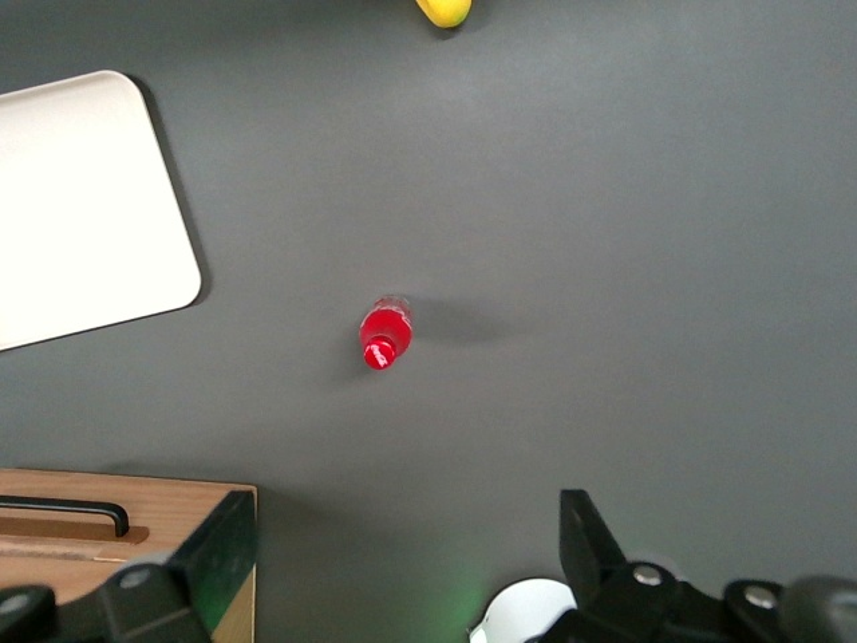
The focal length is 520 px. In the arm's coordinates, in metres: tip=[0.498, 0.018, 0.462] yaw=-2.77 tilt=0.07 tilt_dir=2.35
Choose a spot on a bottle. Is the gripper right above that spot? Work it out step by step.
Bottle: at (384, 328)
Spot straight below the gripper: (416, 291)
Error right in the picture ≈ -0.028 m
Error up in the picture ≈ -0.015 m
Picture right, in the arm's axes = (cos(yaw), sin(yaw)) = (cos(-2.77), sin(-2.77)) = (-0.932, -0.363)
Picture up, in the arm's axes = (-sin(yaw), cos(yaw)) = (0.363, -0.932)
Move = error right × picture right + error up × picture up = -0.028 × (-0.932, -0.363) + (-0.015) × (0.363, -0.932) = (0.021, 0.024) m
Target = tip + move = (0.498, 0.018) + (0.021, 0.024) = (0.519, 0.042) m
Length of the move = √(0.021² + 0.024²) = 0.032 m
Lined up (within 0.02 m)? 0.032 ≥ 0.02, so no
